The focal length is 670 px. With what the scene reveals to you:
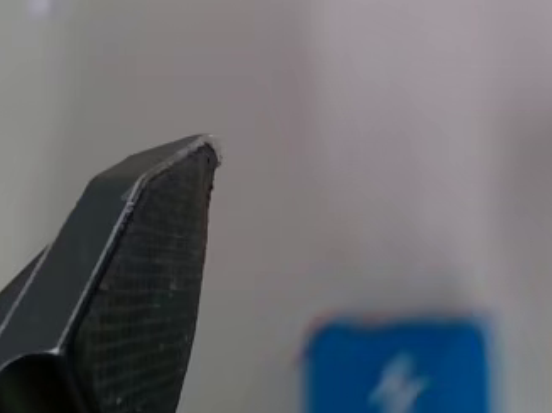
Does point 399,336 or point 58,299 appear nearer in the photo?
point 58,299

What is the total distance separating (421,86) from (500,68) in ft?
0.05

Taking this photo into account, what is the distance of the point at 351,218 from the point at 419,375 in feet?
0.11

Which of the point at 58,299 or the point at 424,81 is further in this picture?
the point at 424,81

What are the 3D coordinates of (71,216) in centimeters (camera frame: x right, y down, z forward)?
(-2.1, 0.1, 7.4)

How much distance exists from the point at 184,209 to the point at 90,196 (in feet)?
0.05

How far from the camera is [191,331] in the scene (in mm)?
89

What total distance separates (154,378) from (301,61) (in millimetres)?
79

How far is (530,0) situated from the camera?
5.02 inches

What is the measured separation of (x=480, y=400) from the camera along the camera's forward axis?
106 millimetres

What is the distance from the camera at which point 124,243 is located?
7.1 cm

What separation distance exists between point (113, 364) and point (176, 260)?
18 mm

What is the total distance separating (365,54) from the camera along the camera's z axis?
13.5 cm

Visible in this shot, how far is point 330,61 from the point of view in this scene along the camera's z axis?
13.6 centimetres

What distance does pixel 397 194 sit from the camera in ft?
0.42

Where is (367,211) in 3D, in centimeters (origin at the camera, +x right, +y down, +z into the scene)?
(1.8, 0.1, 12.7)

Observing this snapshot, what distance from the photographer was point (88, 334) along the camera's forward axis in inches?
2.54

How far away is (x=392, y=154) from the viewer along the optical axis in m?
0.13

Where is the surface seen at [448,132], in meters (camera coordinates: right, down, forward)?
(0.034, -0.015, 0.128)

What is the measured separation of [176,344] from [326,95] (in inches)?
2.66

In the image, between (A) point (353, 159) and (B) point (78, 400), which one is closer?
(B) point (78, 400)
